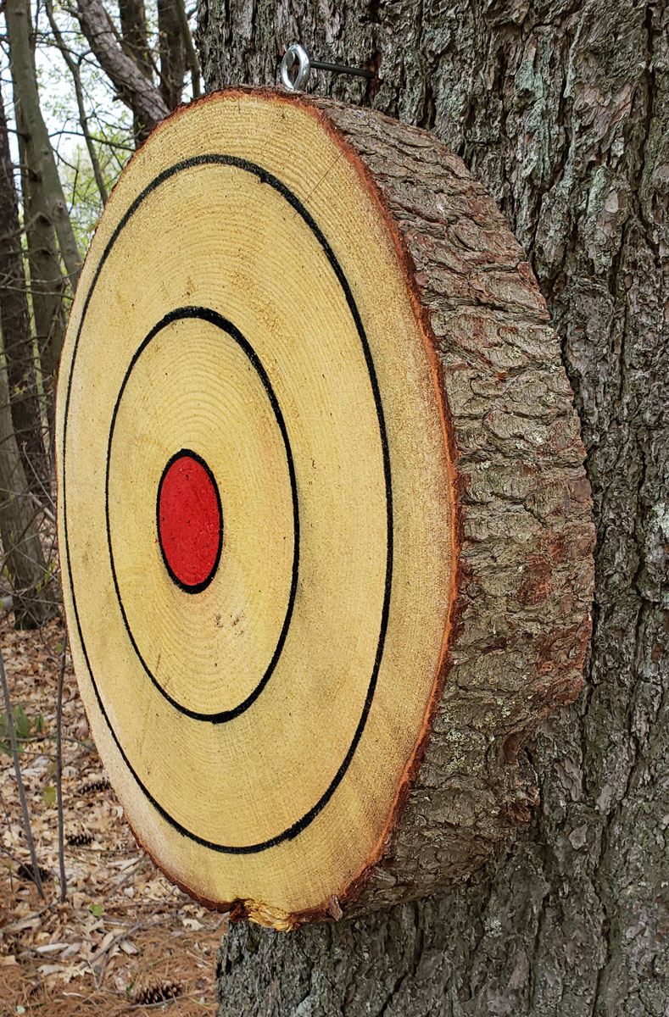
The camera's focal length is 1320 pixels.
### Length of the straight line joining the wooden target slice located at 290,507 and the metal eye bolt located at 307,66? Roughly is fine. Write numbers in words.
Twenty-three centimetres.

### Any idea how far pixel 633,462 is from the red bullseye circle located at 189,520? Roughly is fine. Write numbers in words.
Twenty-three centimetres.

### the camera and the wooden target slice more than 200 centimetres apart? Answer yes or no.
No.

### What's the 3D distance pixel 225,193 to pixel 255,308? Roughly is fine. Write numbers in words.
Six centimetres.

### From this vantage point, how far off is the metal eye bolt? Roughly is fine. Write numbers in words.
Sixty-seven centimetres.

